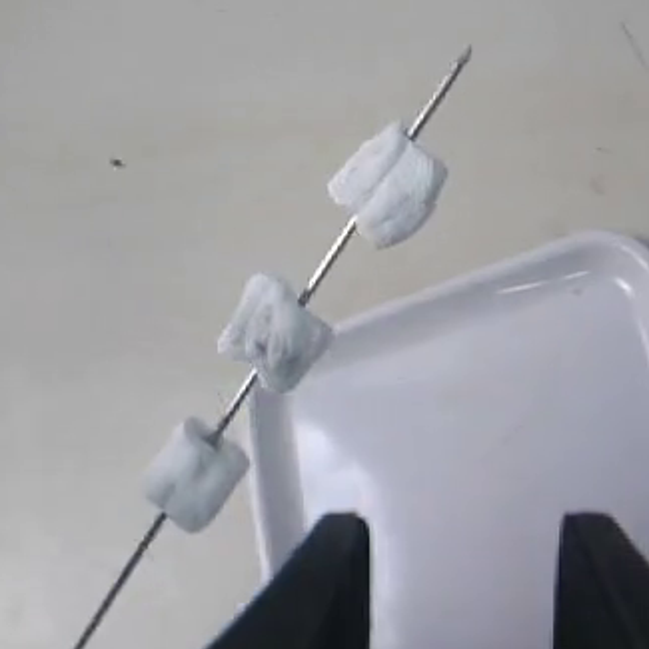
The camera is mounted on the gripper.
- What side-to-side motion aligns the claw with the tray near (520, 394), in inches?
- From here, 0.9 in right.
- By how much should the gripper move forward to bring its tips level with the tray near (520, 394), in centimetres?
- Roughly 26.4 cm.
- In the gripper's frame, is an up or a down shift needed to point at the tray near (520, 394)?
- Shift down.
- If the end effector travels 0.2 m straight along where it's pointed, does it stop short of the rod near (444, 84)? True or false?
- True.
